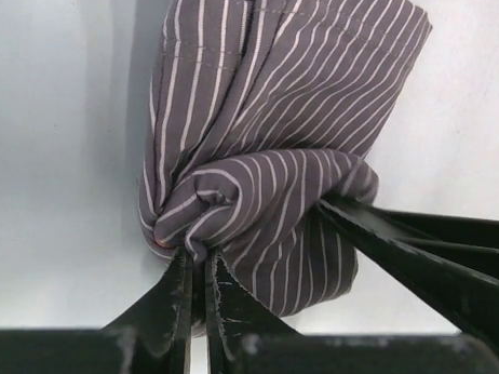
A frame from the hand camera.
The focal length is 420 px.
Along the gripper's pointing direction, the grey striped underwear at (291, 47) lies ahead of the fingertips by 39 mm.
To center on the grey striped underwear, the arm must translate right.
